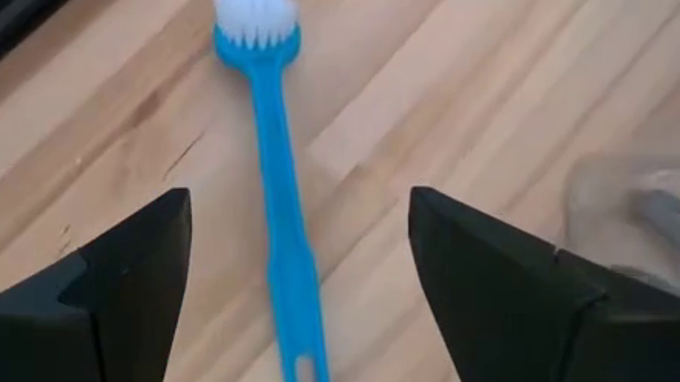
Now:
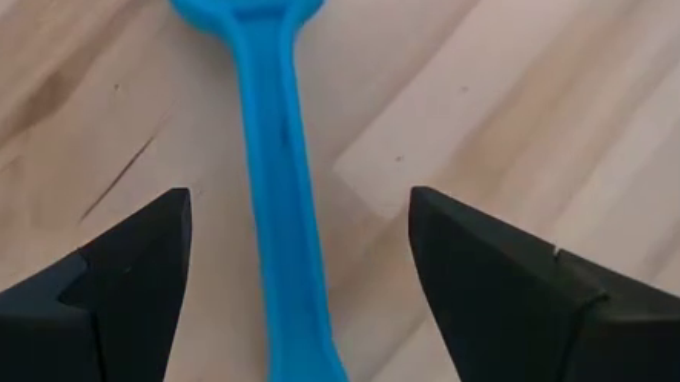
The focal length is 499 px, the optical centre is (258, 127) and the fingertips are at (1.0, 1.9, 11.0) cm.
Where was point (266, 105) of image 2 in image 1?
[267, 113]
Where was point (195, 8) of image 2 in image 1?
[230, 58]
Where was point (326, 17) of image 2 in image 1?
[305, 58]
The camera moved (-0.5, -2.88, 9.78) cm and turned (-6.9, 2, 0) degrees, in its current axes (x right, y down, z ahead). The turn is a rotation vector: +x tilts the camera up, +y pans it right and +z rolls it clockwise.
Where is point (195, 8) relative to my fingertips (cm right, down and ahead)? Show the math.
In image 1: (230, 58)
Lens distortion: small, but there's too little parallax to triangulate reliably
Depth by eye ≈ 10.5 cm
Right of the camera = (x - centre x) · depth / focal length = (195 - 258) · 10.5 / 499 = -1.3 cm
Down from the camera = (y - centre y) · depth / focal length = (8 - 127) · 10.5 / 499 = -2.5 cm
From the fingertips = (right, down, depth) - fingertips = (-1.3, -2.5, 10.5) - (1.0, 1.9, 11.0) = (-2.3, -4.4, -0.5) cm
Between the fingers? no
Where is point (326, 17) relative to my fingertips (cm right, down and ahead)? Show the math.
In image 1: (305, 58)
Lens distortion: small
With the camera's turn undone = (305, 58) rotated by (6.9, -2, 0) degrees = (288, -4)
Disparity in x = 288 - 326 = -38 px
Pixels from centre = 288 - 258 = 30 px
Depth = (focal length · move right - pixels from centre · move ahead) / disparity = (499 · (-0.5) - 30 · 9.78) / (-38) = (-249.5 - 293.4) / (-38) = -542.9 / (-38) = 14.3 cm
Right of the camera = (x - centre x) · depth / focal length = (326 - 258) · 14.3 / 499 = 1.9 cm
Down from the camera = (y - centre y) · depth / focal length = (17 - 127) · 14.3 / 499 = -3.2 cm
From the fingertips = (right, down, depth) - fingertips = (1.9, -3.2, 14.3) - (1.0, 1.9, 11.0) = (0.9, -5.1, 3.3) cm
Between the fingers? no
